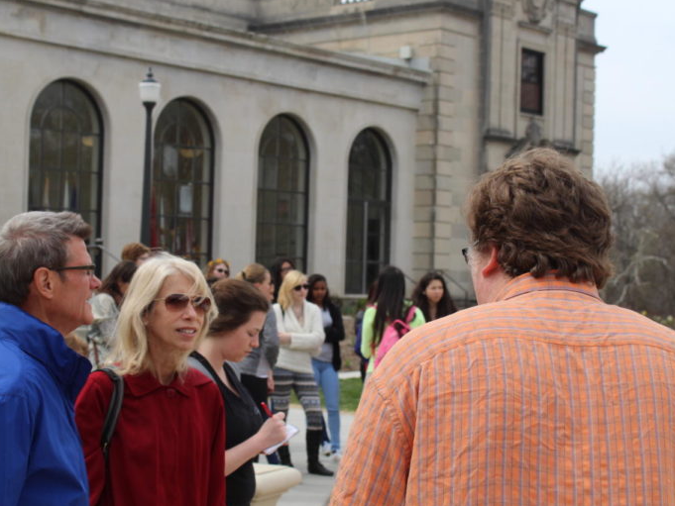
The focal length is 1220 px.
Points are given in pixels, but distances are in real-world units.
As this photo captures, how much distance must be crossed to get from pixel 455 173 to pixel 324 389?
1979 centimetres

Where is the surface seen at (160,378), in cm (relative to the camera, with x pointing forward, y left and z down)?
(416, 61, 43)

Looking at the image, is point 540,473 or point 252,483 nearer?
point 540,473

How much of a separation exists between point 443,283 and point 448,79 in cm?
2054

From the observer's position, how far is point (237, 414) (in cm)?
502

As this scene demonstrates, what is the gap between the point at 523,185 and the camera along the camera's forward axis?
2.55 m

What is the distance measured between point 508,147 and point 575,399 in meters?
30.4

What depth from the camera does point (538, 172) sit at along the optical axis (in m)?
2.56

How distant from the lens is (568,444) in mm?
2330

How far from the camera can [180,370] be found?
4.26m

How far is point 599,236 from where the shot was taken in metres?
2.57

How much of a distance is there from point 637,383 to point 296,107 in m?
25.7

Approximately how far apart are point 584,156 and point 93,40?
17.4 m

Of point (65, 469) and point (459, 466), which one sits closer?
point (459, 466)

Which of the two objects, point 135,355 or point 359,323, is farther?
point 359,323

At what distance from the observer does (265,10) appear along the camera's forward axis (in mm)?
34283

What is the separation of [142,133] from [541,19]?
1378 cm

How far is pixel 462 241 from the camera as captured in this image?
3082cm

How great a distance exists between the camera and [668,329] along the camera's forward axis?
106 inches

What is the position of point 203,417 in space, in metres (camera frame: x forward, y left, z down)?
(4.21, 0.46, 0.57)

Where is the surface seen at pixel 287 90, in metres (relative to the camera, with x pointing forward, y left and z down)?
(27.63, 1.12, -3.68)

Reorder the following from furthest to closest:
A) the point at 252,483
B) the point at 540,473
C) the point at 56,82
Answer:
the point at 56,82 → the point at 252,483 → the point at 540,473

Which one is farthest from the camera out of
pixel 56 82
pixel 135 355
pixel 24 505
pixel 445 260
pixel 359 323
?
pixel 445 260
